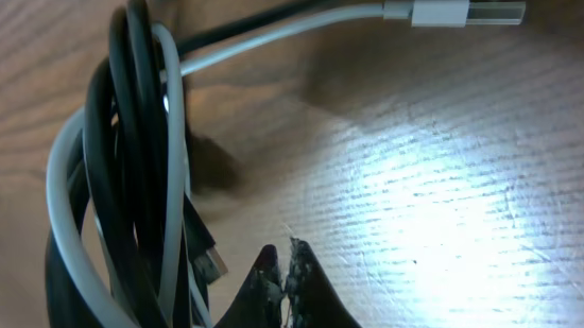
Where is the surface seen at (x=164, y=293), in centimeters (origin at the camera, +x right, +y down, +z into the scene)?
(-4.1, 4.1, 10.9)

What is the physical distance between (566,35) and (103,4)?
168 millimetres

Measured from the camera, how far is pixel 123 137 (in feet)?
0.36

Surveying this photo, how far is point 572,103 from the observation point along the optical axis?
0.10 meters

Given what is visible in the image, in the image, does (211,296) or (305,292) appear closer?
(305,292)

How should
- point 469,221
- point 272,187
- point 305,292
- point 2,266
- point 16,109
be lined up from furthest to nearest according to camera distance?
point 2,266, point 16,109, point 272,187, point 469,221, point 305,292

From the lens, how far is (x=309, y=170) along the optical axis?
0.469 feet

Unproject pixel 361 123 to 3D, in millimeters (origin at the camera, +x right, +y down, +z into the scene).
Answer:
(25, -15, 126)

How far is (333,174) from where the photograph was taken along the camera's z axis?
0.459ft

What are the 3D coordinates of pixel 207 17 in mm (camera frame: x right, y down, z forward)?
(-33, -56, 130)

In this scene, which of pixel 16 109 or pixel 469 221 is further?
pixel 16 109

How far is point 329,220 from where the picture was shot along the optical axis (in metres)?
0.15

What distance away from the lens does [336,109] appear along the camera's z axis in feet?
0.42

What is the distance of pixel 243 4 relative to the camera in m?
0.12

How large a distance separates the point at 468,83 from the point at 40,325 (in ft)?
1.40

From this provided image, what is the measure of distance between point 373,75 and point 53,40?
0.16 metres

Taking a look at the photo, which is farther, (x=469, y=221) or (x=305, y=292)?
(x=469, y=221)

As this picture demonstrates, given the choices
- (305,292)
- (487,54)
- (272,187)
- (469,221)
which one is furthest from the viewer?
(272,187)

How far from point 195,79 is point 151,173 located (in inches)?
2.01

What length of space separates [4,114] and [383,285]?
0.794ft

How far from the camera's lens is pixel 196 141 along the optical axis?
158mm

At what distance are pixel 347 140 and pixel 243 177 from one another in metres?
0.05

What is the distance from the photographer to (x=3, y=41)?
0.18 m
